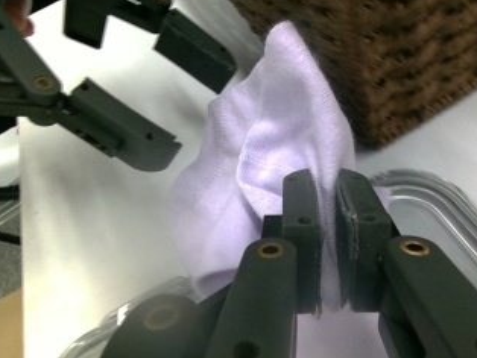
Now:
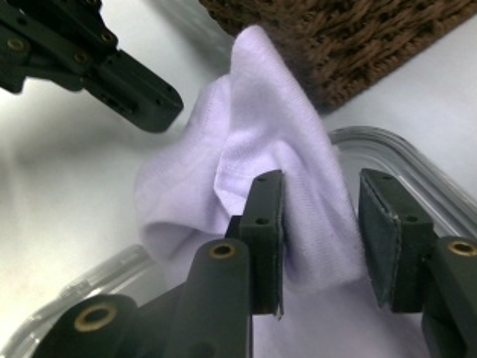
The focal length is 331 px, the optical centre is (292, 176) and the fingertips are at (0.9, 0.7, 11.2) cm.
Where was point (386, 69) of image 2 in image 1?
[440, 108]
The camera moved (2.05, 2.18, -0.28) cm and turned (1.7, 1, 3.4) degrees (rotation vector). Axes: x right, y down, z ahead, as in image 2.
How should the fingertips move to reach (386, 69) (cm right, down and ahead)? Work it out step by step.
Same point in image 1: (440, 108)
Lens distortion: small
With the camera's turn undone = (440, 108) rotated by (-1.7, -1, -3.4) degrees = (428, 110)
Parallax in x = 428 - 386 = 42 px
Pixels from centre = 428 - 292 = 136 px
Depth = (focal length · move right - pixels from centre · move ahead) / parallax = (331 · 2.05 - 136 · (-0.28)) / 42 = (678.55 - (-38.08)) / 42 = 716.63 / 42 = 17.1 cm
Right of the camera = (x - centre x) · depth / focal length = (386 - 292) · 17.1 / 331 = 4.9 cm
Down from the camera = (y - centre y) · depth / focal length = (69 - 176) · 17.1 / 331 = -5.5 cm
From the fingertips = (right, down, depth) - fingertips = (4.9, -5.5, 17.1) - (0.9, 0.7, 11.2) = (4.0, -6.2, 5.9) cm
Between the fingers? no
